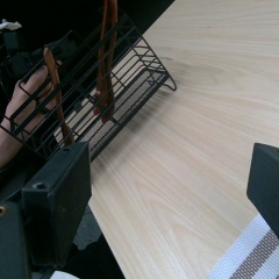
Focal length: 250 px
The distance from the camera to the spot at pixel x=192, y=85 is 14 inches.
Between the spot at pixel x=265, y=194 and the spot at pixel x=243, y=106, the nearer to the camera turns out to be the spot at pixel x=265, y=194.
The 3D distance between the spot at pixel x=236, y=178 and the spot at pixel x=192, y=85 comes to 7 inches.
